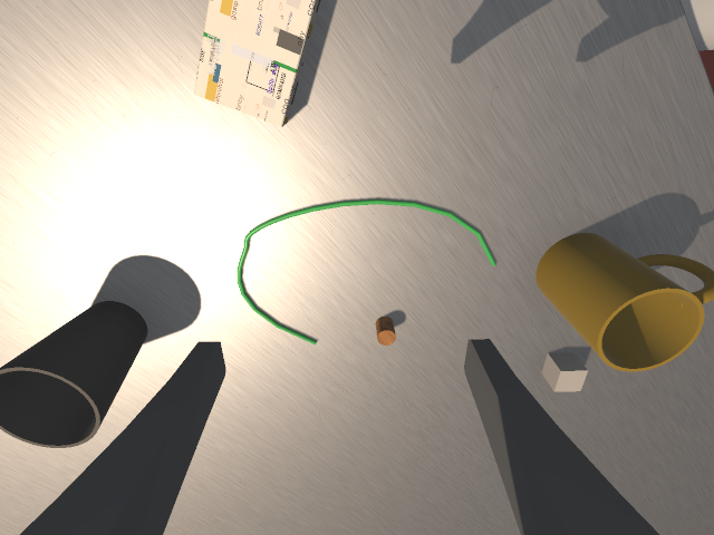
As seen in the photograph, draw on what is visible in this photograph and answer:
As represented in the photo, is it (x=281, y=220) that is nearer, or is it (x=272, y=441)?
(x=281, y=220)

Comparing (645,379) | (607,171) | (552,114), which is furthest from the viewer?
(645,379)

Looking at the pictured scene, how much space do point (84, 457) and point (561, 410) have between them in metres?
0.573

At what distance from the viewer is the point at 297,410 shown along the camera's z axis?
1.424 ft

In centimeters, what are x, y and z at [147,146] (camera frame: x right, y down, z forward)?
(-16.4, -9.5, 29.9)

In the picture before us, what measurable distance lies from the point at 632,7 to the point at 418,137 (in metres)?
0.167

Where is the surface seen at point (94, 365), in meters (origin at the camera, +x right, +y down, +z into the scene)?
(-0.202, 0.075, 0.293)

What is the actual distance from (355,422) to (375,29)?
39.3 cm

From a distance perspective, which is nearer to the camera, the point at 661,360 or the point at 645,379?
the point at 661,360

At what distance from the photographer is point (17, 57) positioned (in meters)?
0.269

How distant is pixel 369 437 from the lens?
0.458 meters

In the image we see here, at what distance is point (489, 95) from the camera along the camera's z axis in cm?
28.9

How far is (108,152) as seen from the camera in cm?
30.0

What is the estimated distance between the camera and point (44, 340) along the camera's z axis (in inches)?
11.74

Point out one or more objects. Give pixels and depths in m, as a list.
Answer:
- box [256,55]: 0.244 m
- cylinder [385,331]: 0.358 m
- cup [78,361]: 0.285 m
- cube [563,371]: 0.381 m
- mug [613,283]: 0.276 m

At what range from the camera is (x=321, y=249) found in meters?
0.343

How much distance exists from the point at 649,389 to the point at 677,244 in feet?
0.605

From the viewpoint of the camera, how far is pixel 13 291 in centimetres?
35.4
